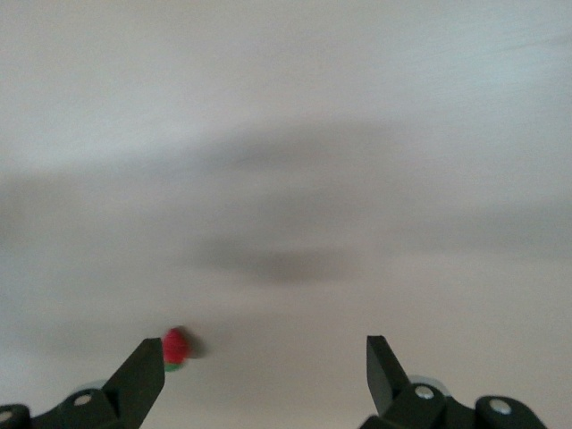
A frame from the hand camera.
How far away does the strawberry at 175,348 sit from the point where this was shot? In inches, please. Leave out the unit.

13.3

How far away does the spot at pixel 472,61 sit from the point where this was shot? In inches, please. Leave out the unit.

8.8

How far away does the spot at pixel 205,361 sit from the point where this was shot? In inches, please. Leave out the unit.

13.8

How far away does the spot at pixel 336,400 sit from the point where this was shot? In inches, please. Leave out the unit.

12.9

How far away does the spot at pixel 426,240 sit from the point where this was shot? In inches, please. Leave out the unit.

10.4

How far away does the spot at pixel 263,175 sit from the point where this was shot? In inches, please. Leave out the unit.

11.0

